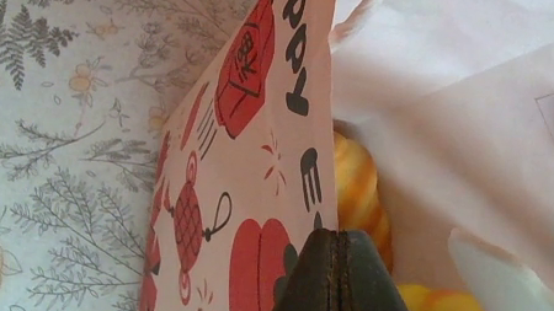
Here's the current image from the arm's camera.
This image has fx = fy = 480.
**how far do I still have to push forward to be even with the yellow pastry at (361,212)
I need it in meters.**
I'd say 0.141 m.

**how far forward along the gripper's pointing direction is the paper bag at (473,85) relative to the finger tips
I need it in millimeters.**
About 145 mm along the axis.

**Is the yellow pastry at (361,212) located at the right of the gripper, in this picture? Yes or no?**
Yes

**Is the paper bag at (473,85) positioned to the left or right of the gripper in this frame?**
Hmm, right.

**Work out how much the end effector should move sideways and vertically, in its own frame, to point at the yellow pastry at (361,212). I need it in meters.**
Go 0.016 m to the right and 0.112 m down.

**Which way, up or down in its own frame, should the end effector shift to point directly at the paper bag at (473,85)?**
To aim directly at the paper bag at (473,85), the end effector must shift, in its own frame, down.

